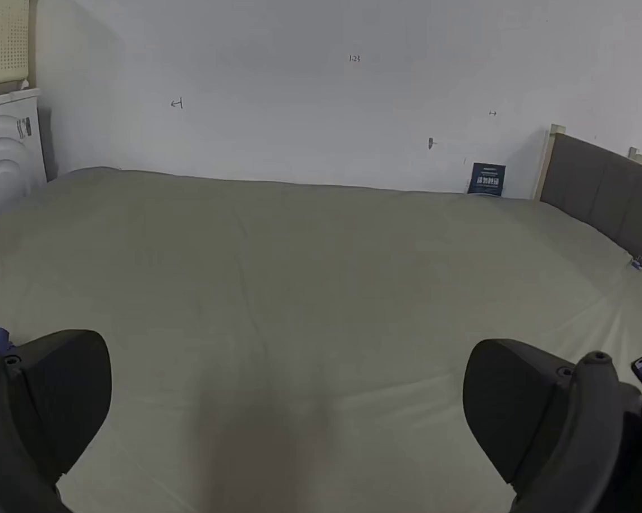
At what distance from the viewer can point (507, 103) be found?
108.8cm

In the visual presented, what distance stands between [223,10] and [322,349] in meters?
1.09

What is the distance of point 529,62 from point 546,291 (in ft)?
3.33

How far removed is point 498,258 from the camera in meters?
0.76

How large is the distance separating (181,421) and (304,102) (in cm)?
102.9

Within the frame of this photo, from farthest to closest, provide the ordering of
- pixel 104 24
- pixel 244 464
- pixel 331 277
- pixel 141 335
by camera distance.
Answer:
pixel 104 24
pixel 331 277
pixel 141 335
pixel 244 464

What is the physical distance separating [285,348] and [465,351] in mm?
293

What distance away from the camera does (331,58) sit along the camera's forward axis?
958 millimetres

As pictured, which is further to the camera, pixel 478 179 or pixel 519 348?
pixel 478 179

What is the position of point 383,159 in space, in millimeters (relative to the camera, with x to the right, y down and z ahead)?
(245, -364, 1171)

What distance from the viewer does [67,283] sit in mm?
486

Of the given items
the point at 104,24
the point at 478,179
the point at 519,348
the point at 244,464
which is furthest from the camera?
the point at 478,179

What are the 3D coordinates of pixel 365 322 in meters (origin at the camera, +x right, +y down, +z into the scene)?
(0.077, 0.114, 0.542)

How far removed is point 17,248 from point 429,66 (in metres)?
1.41

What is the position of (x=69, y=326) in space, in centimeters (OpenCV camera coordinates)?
(-39.8, 13.8, 40.8)

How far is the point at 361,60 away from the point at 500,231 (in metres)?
0.75

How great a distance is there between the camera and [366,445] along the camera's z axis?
1.158 feet

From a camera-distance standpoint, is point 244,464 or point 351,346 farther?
point 351,346

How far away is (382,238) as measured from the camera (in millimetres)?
808

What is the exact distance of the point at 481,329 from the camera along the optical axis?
540 millimetres

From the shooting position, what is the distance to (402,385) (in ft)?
1.42

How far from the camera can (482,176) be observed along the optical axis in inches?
49.14

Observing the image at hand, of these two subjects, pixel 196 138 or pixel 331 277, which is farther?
pixel 196 138
